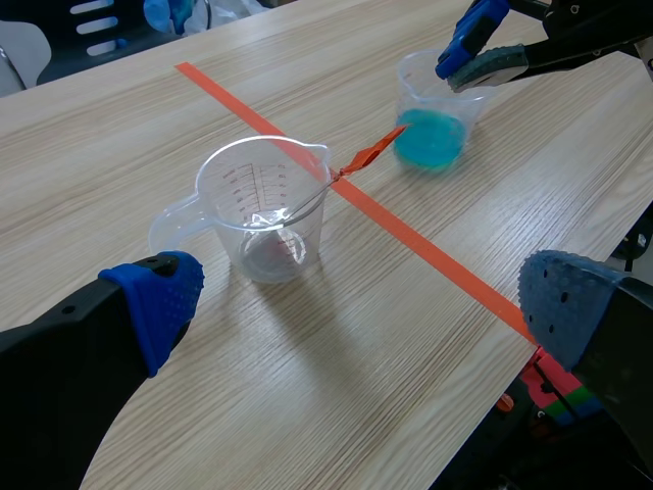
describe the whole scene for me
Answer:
A light wood-grain table has an orange-red strip running across it, with a clear handled measuring cup near the middle and a cup of blue liquid further back. A thin item with an orange end rests in the measuring cup, and another gripper reaches in at the upper right. A dark chair is visible behind the table.
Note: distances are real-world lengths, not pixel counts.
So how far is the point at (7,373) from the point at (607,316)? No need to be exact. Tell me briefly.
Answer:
Best guess: 0.11 m.
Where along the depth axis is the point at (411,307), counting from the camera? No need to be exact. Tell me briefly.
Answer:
Around 0.32 m.
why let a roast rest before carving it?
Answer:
Resting lets the juices settle back into the meat so fewer run out when it's cut.
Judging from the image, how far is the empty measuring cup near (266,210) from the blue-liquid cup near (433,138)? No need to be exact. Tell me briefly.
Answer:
0.18 m or so.
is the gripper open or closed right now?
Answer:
The gripper is open, with its two fingers spread wide apart.
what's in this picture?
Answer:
Two clear plastic cups on a wood-grain table, one of them holding blue liquid, with robot gripper fingers around the edges.
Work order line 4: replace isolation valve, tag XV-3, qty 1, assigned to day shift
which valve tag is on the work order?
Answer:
Valve tag XV-3
